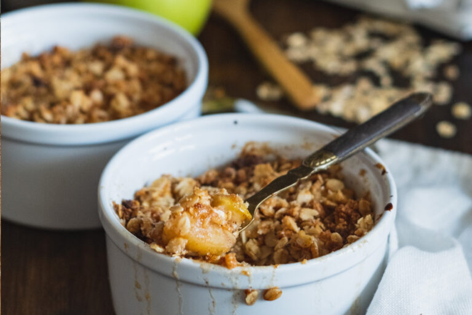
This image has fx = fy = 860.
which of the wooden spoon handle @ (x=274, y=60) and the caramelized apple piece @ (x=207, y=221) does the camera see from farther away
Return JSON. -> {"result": "wooden spoon handle"}
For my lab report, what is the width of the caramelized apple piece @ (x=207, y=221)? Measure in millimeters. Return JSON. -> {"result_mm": 25}
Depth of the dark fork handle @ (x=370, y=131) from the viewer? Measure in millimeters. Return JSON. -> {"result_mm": 286}
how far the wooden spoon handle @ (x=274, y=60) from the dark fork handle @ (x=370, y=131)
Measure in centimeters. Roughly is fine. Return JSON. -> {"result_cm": 14}
